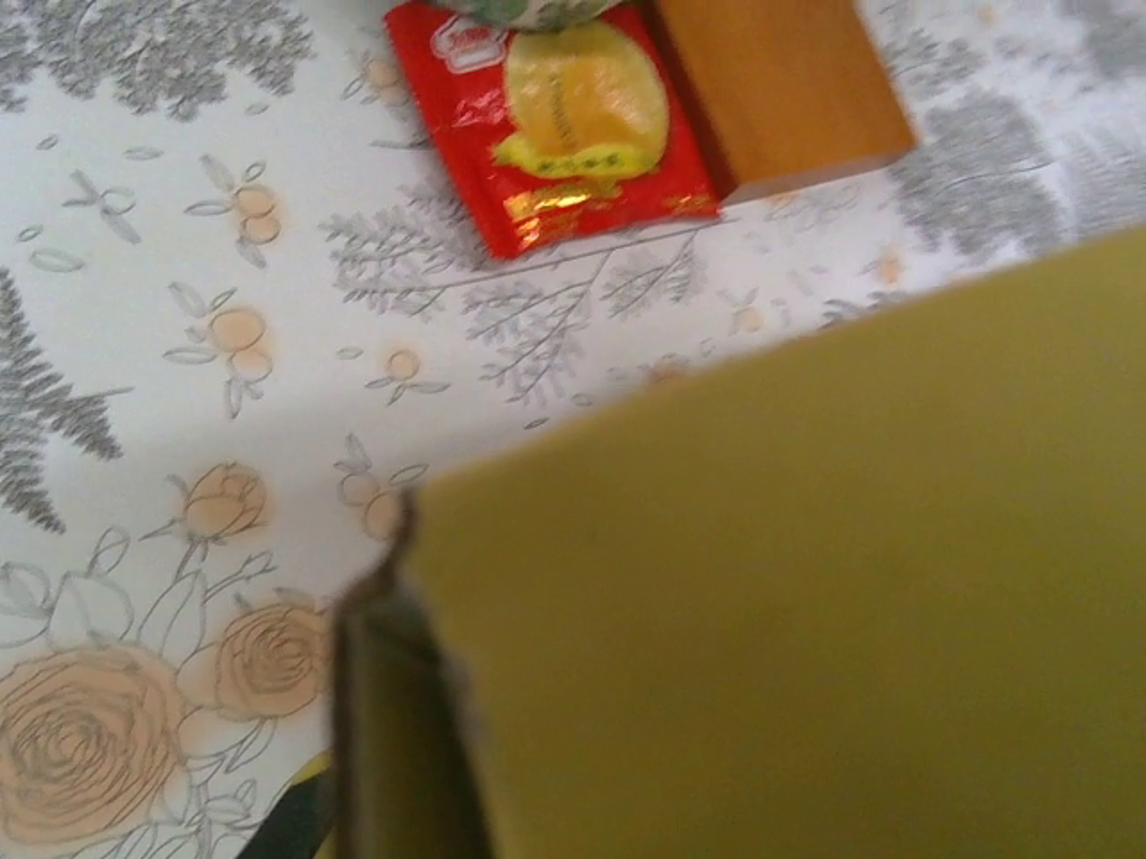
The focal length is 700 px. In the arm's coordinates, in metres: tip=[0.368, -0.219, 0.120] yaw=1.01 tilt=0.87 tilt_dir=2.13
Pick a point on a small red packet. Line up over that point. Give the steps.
Small red packet: pixel (559, 129)
Where the gripper would land: (411, 670)
Error right in the picture ≈ 0.032 m
Error up in the picture ≈ 0.164 m
Picture right, in the arm's axes = (cos(yaw), sin(yaw)) = (cos(1.01), sin(1.01)) = (0.532, 0.847)
Picture up, in the arm's axes = (-sin(yaw), cos(yaw)) = (-0.847, 0.532)
Move = error right × picture right + error up × picture up = 0.032 × (0.532, 0.847) + 0.164 × (-0.847, 0.532) = (-0.122, 0.114) m
Goal = tip + move = (0.368, -0.219) + (-0.122, 0.114) = (0.246, -0.105) m
Length of the move = √((-0.122)² + 0.114²) = 0.167 m
Lined up before the move (within 0.02 m)? 0.167 ≥ 0.02, so no
